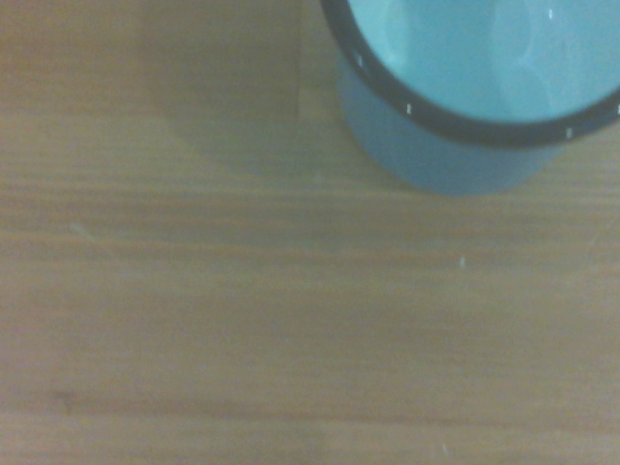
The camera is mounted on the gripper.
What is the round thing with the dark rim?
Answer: A blue cup or bowl
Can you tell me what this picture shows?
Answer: A slightly blurry view from above of part of a blue, dark-rimmed container standing on a wooden surface.
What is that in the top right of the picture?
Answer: A blue enamel-style cup or bowl
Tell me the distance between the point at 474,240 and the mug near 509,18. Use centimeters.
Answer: 7.5
